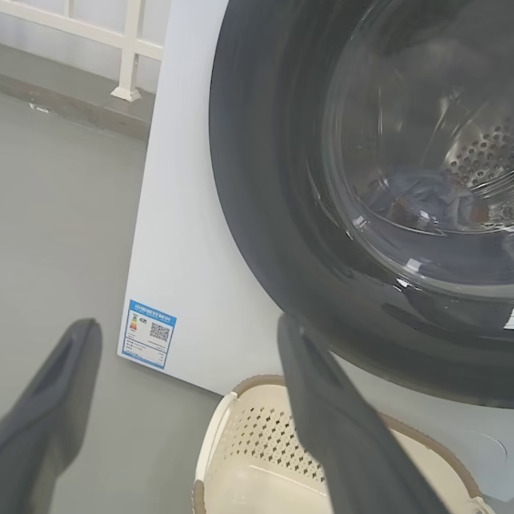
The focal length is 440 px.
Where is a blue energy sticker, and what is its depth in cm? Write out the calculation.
Location: (147, 323)
Opposite edges: (125, 329), (170, 341)
Span in the image = √((170 - 125)² + (341 - 329)²) = 47 px
True span ≈ 6.7 cm
Depth = focal length · true span / span in the image = 440 · 6.7 / 47 = 62.7 cm
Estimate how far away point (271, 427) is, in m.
0.57
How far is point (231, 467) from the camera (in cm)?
58.6
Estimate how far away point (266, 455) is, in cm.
59.7
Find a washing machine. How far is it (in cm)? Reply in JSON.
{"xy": [467, 134], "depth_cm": 40.1}
